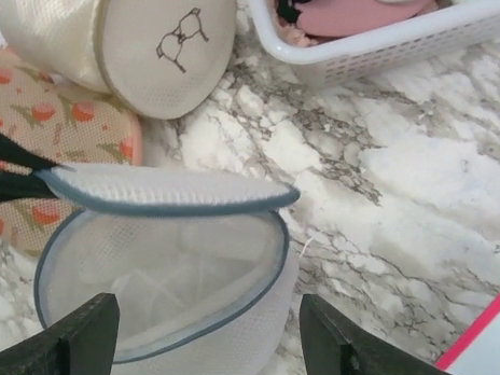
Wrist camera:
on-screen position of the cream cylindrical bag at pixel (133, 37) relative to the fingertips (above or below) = above
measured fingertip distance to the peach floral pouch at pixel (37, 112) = 15.8 inches
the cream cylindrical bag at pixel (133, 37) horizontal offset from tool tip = left: 2.7 inches
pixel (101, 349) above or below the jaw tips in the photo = below
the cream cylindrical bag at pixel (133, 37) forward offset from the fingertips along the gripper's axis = 12.1 inches
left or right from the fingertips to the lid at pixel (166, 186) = left
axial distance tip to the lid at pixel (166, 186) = 3.5 inches
